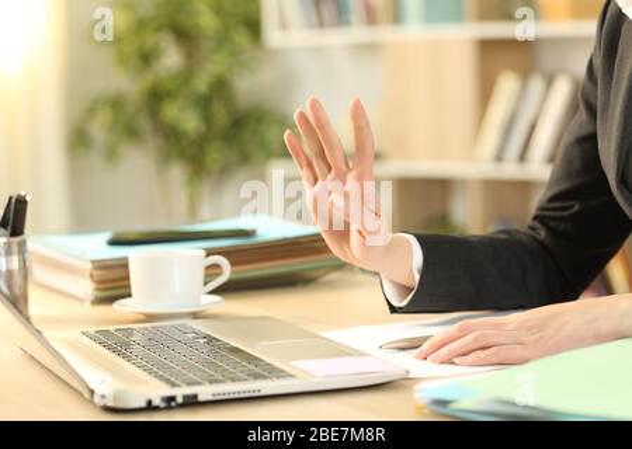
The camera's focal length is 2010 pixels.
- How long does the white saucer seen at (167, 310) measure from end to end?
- close to 11 cm
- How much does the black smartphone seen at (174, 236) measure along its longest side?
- It's 16 cm long.
